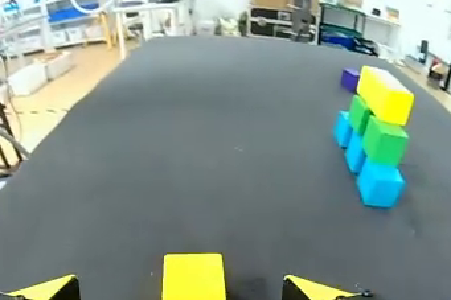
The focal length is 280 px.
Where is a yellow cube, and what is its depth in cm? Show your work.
Position in the image: (192, 276)
Edges: (163, 290), (224, 290)
Size in pixels = 224 - 163 = 61 px
Actual size ≈ 2.9 cm
Depth = focal length * actual size / size in pixels = 280 * 2.9 / 61 = 13.3 cm
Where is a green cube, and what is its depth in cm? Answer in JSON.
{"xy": [386, 139], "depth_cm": 18.1}
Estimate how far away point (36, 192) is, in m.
0.23
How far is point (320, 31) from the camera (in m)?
3.22
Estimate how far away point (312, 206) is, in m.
0.20
